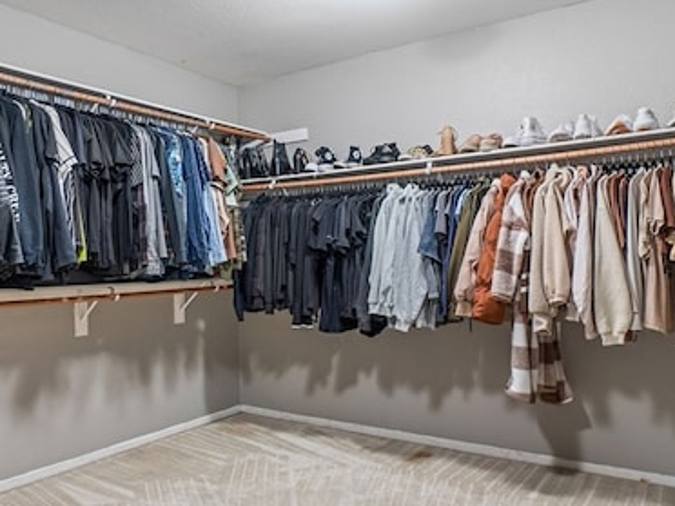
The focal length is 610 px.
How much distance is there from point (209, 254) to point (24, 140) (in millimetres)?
1159

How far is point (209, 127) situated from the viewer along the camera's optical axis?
12.1 ft

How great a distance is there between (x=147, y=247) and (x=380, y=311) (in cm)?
130

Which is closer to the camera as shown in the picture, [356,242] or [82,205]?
[82,205]

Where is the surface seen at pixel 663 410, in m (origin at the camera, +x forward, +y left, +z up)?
(3.30, -1.58, -0.78)

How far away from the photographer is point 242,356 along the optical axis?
4601 mm

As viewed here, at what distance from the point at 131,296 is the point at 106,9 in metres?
1.56

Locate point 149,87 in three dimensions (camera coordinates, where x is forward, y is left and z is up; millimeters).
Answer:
(3921, 1245, 1094)

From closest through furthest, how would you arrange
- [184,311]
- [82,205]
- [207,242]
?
[82,205]
[207,242]
[184,311]

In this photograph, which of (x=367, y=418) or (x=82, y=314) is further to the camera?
(x=367, y=418)

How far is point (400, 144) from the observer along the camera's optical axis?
4039mm

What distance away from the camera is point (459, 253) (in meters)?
3.26

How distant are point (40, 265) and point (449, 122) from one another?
2539 mm

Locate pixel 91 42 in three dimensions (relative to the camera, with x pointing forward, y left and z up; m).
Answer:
(3.53, 1.49, 1.27)

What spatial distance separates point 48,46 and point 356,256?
212cm

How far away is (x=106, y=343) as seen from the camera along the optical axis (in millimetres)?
3498

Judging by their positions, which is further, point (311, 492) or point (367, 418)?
point (367, 418)

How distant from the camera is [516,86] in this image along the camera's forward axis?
145 inches

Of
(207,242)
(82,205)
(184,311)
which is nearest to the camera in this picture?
(82,205)

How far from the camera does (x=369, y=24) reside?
11.9 feet

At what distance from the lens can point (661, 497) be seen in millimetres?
3071

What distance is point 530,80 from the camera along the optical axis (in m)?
3.66

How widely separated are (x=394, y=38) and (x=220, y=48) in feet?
3.59
